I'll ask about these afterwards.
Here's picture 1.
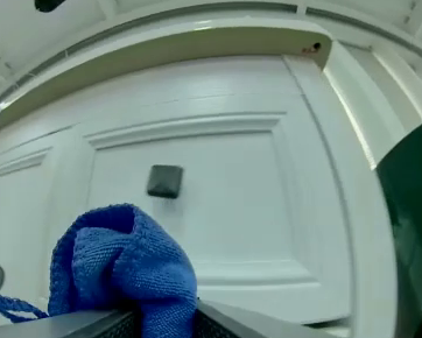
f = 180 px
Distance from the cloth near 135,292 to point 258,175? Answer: Approximately 135 mm.
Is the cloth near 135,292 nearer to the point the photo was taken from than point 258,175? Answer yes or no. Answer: Yes.
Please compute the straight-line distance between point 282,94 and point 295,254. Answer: Approximately 174 mm.
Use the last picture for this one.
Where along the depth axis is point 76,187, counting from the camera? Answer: Approximately 157 mm.
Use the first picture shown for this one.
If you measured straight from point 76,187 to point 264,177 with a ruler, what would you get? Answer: Approximately 193 mm.
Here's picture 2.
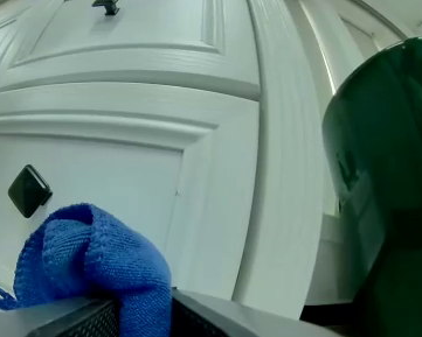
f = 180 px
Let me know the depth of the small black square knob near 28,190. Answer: Approximately 75 mm.
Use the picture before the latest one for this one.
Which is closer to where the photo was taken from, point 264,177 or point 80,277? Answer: Point 80,277.
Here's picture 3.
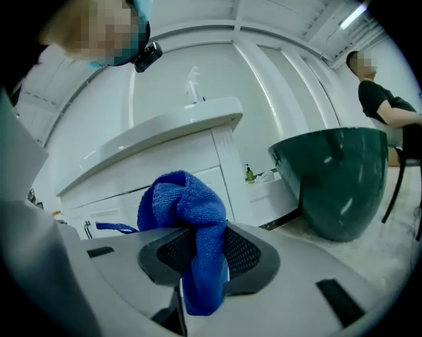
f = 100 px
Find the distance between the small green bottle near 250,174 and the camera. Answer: Approximately 904 mm.
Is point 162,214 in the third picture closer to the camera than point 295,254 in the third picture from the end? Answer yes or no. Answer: Yes.
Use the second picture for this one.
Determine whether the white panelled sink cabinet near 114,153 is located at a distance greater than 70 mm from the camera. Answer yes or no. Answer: Yes.
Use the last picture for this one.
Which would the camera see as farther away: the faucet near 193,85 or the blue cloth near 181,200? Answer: The faucet.
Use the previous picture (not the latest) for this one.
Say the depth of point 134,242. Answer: Approximately 72 mm.
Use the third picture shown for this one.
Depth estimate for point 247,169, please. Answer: Approximately 921 mm.
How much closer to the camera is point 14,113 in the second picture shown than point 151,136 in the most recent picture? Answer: 97 mm.
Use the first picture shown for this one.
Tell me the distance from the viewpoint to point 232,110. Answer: Approximately 194 mm.
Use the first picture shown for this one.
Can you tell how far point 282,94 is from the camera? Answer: Approximately 209 mm.
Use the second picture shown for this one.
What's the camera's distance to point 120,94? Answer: Approximately 119 mm.
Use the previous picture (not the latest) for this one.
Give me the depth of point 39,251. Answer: Approximately 58 mm.
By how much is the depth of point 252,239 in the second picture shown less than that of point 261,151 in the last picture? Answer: 885 mm.
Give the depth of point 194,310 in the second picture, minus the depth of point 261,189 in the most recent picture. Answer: -692 mm.
